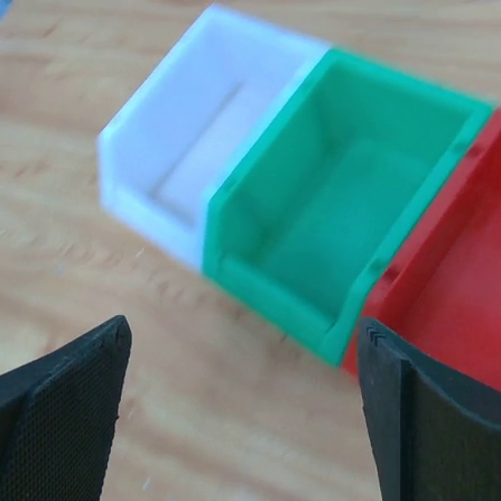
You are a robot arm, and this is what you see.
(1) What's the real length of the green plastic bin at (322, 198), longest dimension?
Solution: It comes to about 18.3 cm.
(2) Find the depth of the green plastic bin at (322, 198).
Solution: I'd estimate 38.3 cm.
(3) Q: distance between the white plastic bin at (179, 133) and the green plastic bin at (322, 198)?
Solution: Estimated: 14.2 cm.
